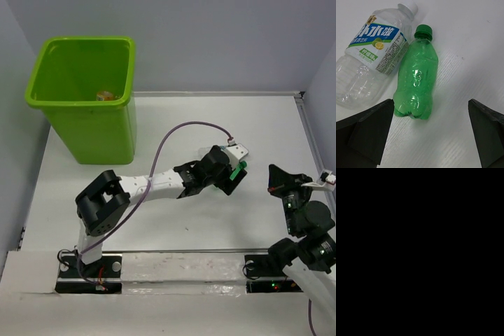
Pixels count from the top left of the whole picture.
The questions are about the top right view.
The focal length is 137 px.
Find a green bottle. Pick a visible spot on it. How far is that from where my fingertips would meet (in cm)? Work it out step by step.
Where the fingertips would meet: at (430, 100), depth ≈ 14.9 cm
Green bottle: at (416, 80), depth ≈ 19.6 cm
Ahead = object depth - fingertip depth = 19.6 - 14.9 = 4.7 cm
Right of the fingertips ≈ -2.3 cm
Down from the fingertips ≈ -2.4 cm
Total distance = √(ahead² + right² + down²) = √(4.7² + (-2.3)² + (-2.4)²) = 5.8 cm
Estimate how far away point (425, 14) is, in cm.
26.9
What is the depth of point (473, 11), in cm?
27.0
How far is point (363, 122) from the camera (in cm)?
8.9
